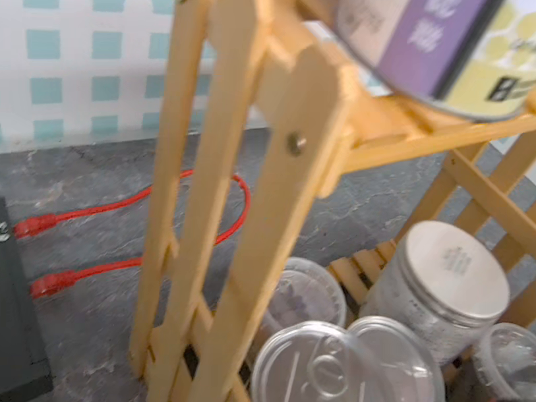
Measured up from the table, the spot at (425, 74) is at 28.5 cm.
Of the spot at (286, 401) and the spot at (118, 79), the spot at (286, 401) is higher.
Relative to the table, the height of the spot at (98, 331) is 0.0 cm.
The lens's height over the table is 33.6 cm.
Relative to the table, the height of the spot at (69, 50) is 8.1 cm.
